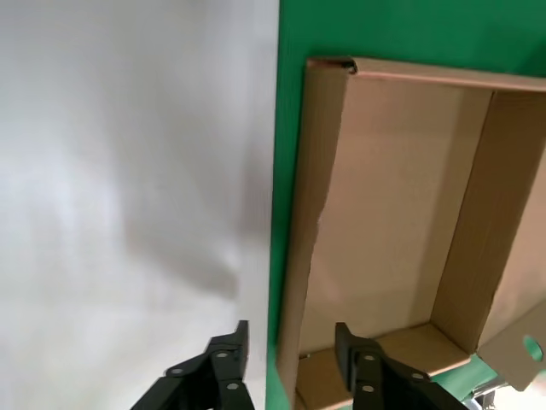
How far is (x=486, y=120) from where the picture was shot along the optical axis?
244 mm
